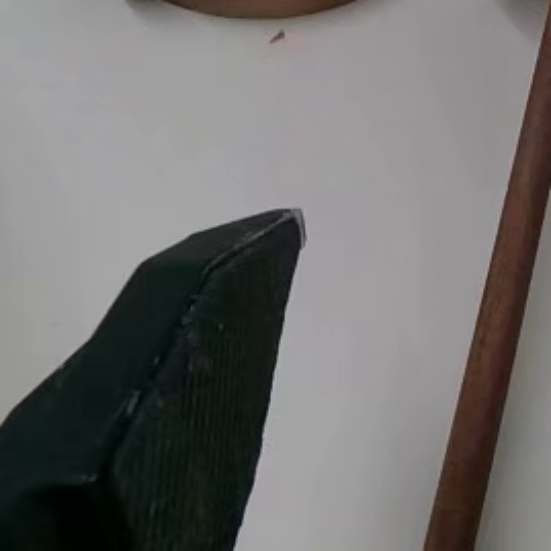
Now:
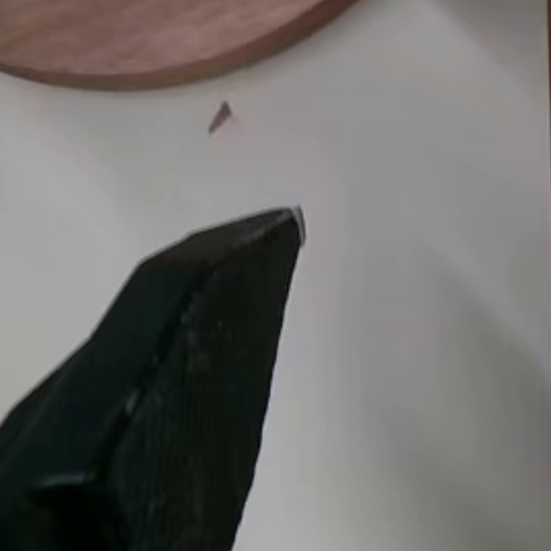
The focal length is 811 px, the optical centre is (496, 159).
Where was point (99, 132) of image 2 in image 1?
[204, 33]
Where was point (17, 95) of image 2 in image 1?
[161, 8]
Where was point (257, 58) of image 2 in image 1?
[307, 8]
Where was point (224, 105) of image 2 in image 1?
[281, 31]
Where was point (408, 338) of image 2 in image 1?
[367, 154]
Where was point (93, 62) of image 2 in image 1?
out of view
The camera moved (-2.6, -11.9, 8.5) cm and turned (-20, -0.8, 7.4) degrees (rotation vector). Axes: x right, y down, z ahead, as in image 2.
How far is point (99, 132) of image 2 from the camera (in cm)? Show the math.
In image 1: (204, 33)
Lens distortion: small
With the camera's turn undone = (204, 33) rotated by (20, 0.8, -7.4) degrees = (148, -239)
Shift in y = -239 − 132 = -371 px
Pixels from centre = -239 − 159 = -398 px
Depth = (focal length × move down − pixels from centre × move ahead) / shift = (811 × (-11.9) − (-398) × 8.5) / (-371) = (-9650.9 − (-3383)) / (-371) = -6267.9 / (-371) = 16.9 cm
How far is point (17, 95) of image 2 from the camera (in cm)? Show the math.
In image 1: (161, 8)
Lens distortion: too large to triangulate
Depth by eye ≈ 17.0 cm
